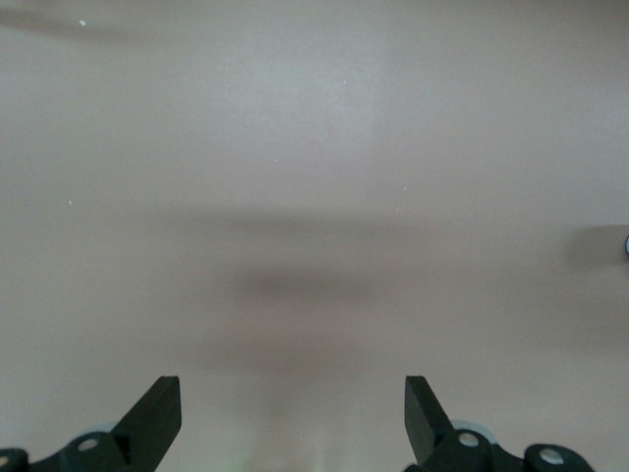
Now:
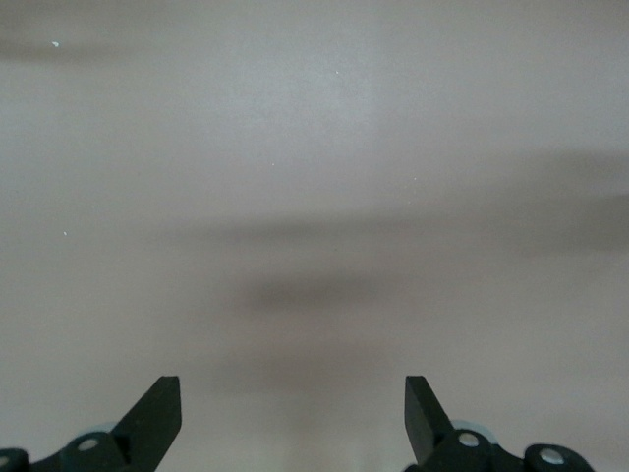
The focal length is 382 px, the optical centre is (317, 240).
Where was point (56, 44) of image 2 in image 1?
[83, 23]
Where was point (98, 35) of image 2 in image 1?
[123, 20]
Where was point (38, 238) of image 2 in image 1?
[43, 205]
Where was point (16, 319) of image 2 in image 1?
[12, 279]
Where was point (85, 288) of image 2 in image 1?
[84, 257]
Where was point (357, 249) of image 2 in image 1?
[344, 248]
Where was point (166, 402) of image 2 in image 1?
on the gripper
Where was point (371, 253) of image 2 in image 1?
[358, 253]
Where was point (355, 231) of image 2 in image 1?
[344, 231]
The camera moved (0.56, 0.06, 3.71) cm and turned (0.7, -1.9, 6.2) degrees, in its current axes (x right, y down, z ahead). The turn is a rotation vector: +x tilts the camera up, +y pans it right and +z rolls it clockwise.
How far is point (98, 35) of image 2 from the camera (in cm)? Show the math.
Same point in image 1: (123, 20)
Lens distortion: small
Without the rotation = (123, 20) rotated by (-0.7, 1.9, -6.2) degrees = (118, 51)
Parallax in x = 118 − 98 = 20 px
Pixels from centre = 118 − 317 = -199 px
Depth = (focal length × move right − pixels from centre × move ahead) / parallax = (382 × 0.56 − (-199) × 3.71) / 20 = (213.92 − (-738.29)) / 20 = 952.21 / 20 = 47.6 cm
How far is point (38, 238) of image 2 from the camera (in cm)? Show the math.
Same point in image 1: (43, 205)
Lens distortion: small
Without the rotation = (43, 205) rotated by (-0.7, 1.9, -6.2) degrees = (60, 239)
Parallax in x = 60 − 38 = 22 px
Pixels from centre = 60 − 317 = -257 px
Depth = (focal length × move right − pixels from centre × move ahead) / parallax = (382 × 0.56 − (-257) × 3.71) / 22 = (213.92 − (-953.47)) / 22 = 1167.39 / 22 = 53.1 cm
